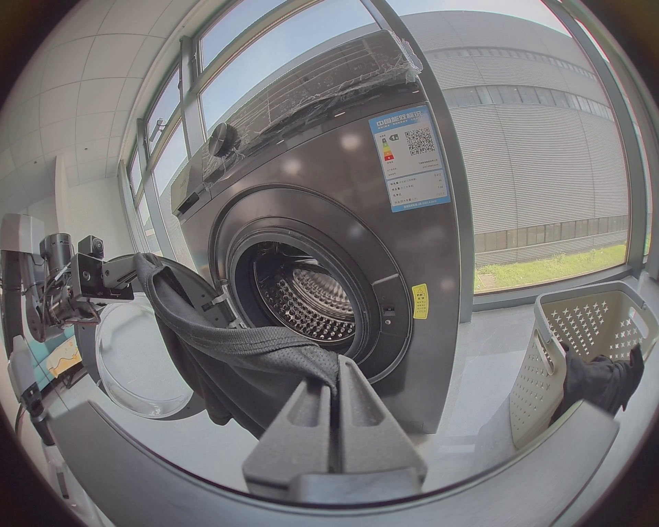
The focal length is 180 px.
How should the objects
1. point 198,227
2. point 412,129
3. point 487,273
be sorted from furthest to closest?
point 487,273 → point 198,227 → point 412,129

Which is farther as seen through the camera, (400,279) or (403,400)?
(403,400)

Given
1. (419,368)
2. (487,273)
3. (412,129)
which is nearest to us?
(412,129)

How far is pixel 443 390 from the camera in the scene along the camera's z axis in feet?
0.890

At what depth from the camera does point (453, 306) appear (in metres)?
0.212

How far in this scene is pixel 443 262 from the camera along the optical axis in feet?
0.649

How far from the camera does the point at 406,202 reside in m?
0.191

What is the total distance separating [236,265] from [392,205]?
1.073 ft

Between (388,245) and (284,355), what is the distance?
0.184 meters

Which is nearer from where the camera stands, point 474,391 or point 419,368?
point 419,368

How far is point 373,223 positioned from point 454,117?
2.595 ft

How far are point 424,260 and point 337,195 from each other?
0.137 meters

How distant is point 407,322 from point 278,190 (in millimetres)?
277

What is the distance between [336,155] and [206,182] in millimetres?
271

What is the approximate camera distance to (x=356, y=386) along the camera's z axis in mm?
62

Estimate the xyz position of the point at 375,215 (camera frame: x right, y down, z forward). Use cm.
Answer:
(5.4, -5.8, 21.1)

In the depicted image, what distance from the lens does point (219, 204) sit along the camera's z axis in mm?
305

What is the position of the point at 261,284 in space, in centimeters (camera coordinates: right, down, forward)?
(-19.9, 6.2, 48.8)

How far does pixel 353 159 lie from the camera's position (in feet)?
0.634

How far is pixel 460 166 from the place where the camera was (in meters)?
0.524

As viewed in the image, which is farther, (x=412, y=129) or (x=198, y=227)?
(x=198, y=227)

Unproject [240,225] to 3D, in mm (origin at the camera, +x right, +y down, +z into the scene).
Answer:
(-173, -71, 313)

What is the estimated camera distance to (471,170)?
23.14 inches
